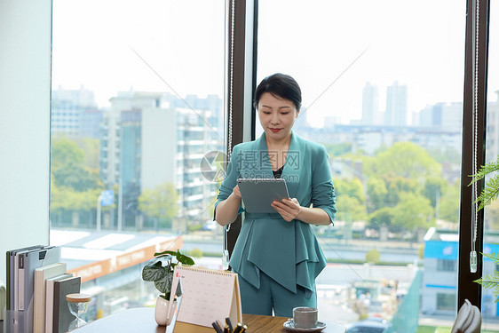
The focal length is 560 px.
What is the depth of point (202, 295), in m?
1.709
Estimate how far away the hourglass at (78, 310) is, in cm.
206.2
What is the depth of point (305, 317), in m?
1.766
